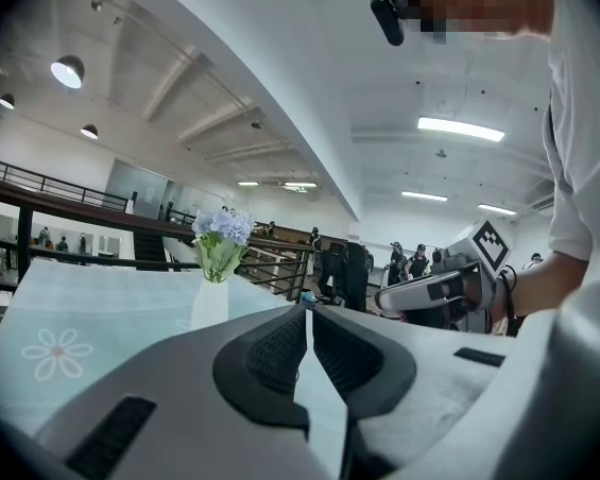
Taking depth into account, the spot at (191, 297) and the spot at (361, 185) are 4.98 metres apart.
Of the spot at (361, 185) and the spot at (191, 297), the shallower in depth is the spot at (191, 297).
Between the spot at (242, 247) and the spot at (335, 335), the nearer to the camera turns out to be the spot at (335, 335).
